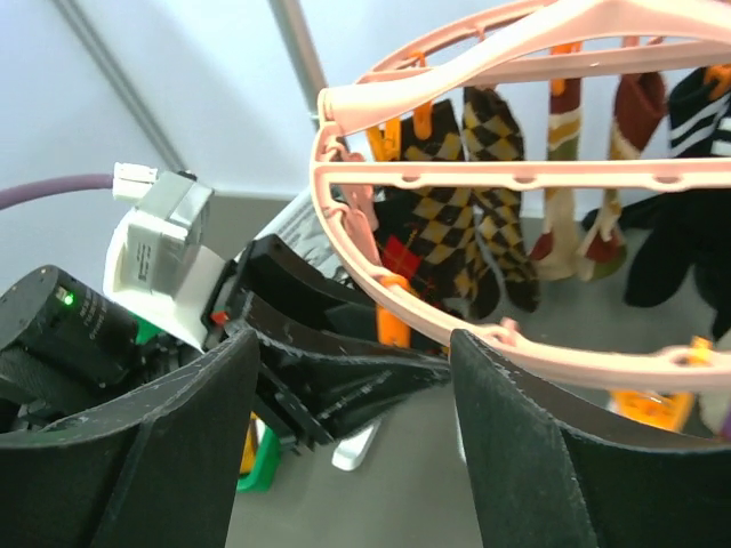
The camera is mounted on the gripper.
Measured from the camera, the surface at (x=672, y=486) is 48 millimetres away.
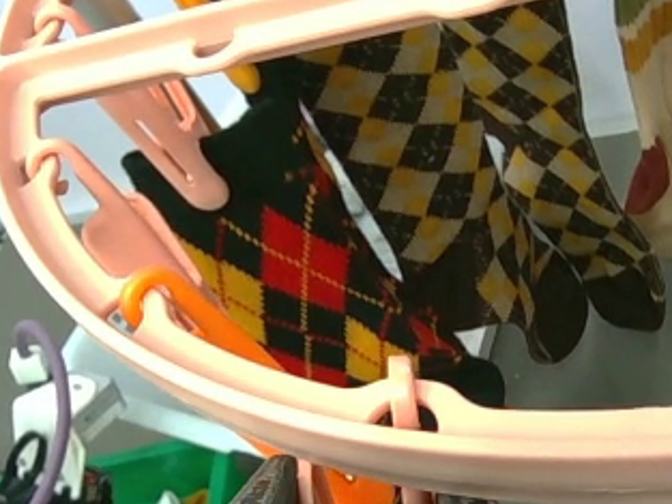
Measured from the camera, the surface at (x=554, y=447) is 102 millimetres away.
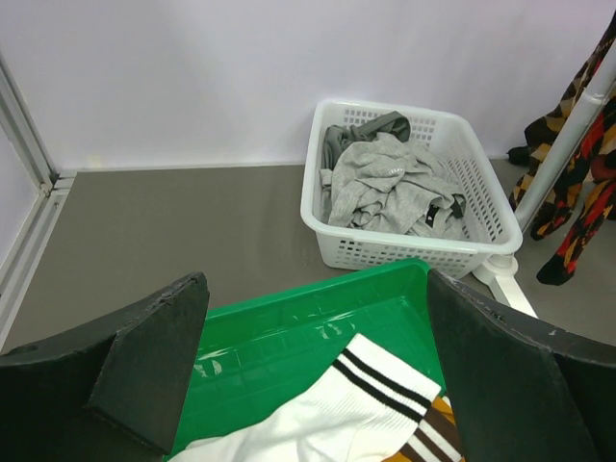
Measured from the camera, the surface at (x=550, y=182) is 414 millimetres away.
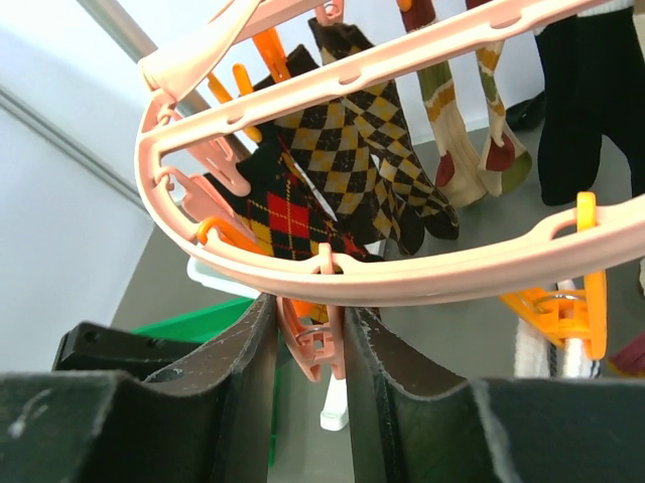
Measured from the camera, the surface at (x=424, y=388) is 66 millimetres away.
